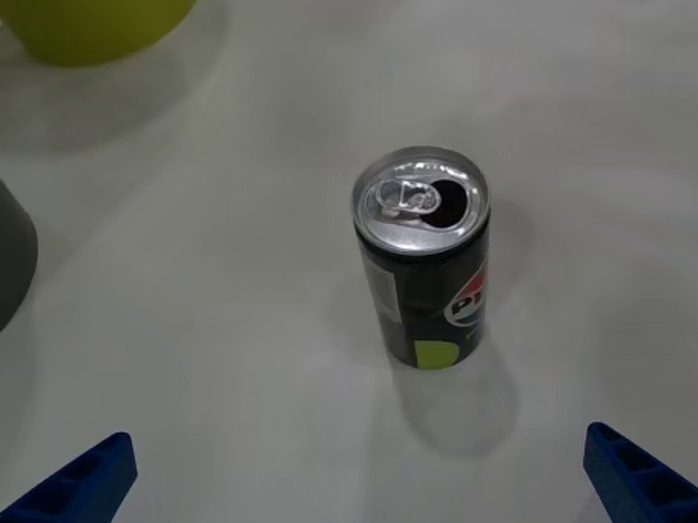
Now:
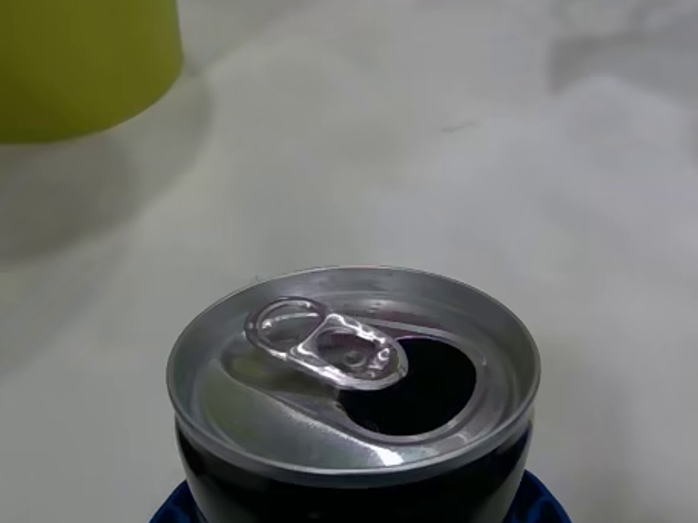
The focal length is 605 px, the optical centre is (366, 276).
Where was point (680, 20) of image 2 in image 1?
out of view
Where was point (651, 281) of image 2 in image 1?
[551, 75]
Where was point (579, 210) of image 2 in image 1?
[501, 37]
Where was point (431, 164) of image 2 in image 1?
[391, 24]
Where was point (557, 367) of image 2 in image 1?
[481, 138]
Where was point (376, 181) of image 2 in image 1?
[352, 43]
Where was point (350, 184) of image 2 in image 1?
[333, 49]
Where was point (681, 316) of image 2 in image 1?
[571, 94]
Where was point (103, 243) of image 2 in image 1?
[171, 117]
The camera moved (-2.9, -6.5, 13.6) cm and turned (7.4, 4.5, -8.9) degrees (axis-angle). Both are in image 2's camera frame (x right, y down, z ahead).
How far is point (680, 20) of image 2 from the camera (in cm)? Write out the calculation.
Match in image 1: out of view, so can't triangulate
Estimated depth ~ 45.7 cm
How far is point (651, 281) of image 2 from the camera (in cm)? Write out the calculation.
Match in image 1: (551, 75)
Lens distortion: small
Corrected for the turn = (551, 75) rotated by (-7.4, -4.5, 8.9) degrees = (517, 187)
Disparity in x = 517 - 651 = -134 px
Pixels from centre = 517 - 366 = 151 px
Depth = (focal length * move right - pixels from centre * move ahead) / disparity = (605 * (-2.9) - 151 * 13.6) / (-134) = (-1754.5 - 2053.6) / (-134) = -3808.1 / (-134) = 28.4 cm
